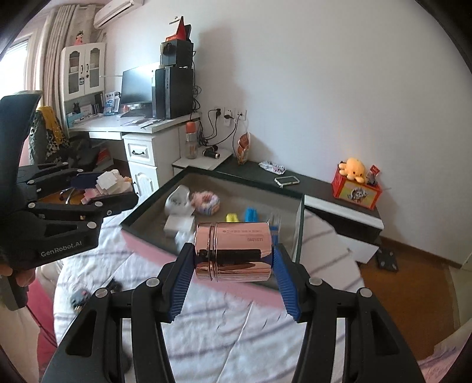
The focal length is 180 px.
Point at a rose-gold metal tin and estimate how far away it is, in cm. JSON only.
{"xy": [233, 252], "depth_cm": 10.6}
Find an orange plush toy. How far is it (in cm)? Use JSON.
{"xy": [353, 169], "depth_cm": 91.1}
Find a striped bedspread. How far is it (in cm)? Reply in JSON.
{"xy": [221, 338], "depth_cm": 18.0}
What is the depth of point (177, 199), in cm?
32.6
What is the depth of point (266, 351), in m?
0.17
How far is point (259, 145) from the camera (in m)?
1.27
